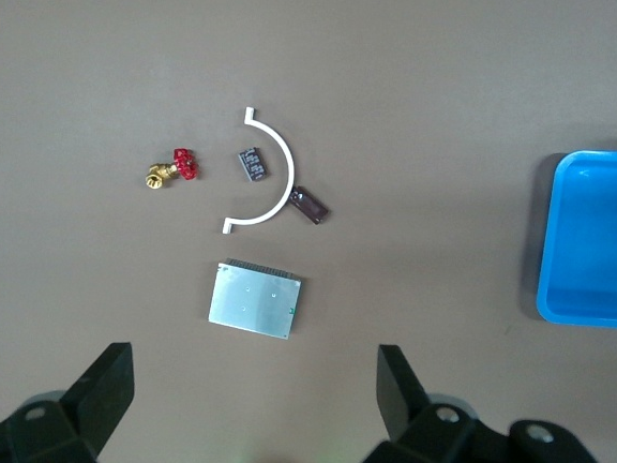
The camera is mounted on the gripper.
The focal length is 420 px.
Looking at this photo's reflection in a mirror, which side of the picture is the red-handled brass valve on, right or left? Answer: Right
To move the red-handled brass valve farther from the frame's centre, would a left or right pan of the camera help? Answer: Right
